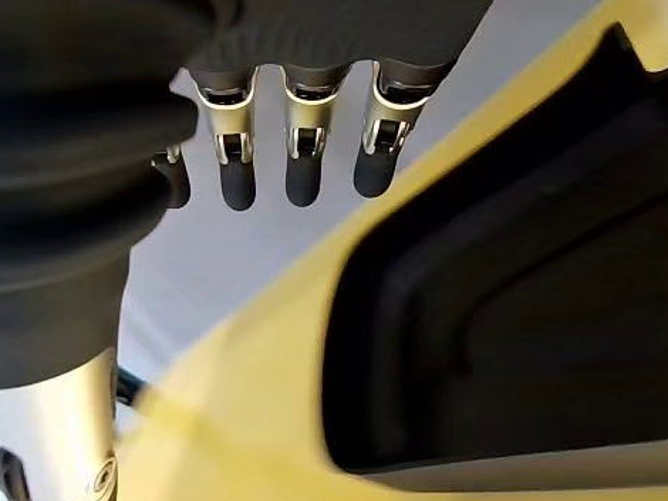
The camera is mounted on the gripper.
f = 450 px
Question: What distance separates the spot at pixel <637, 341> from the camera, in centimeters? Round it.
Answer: 22

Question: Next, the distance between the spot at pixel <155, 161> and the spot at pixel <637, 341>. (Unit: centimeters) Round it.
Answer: 21

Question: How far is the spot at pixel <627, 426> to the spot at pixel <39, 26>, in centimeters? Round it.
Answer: 23

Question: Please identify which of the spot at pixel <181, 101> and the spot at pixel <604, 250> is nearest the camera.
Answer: spot at pixel <181, 101>

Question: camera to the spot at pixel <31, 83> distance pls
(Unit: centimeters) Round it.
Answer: 5

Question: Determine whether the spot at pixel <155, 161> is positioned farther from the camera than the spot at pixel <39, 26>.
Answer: yes

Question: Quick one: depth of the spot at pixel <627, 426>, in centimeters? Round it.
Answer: 20

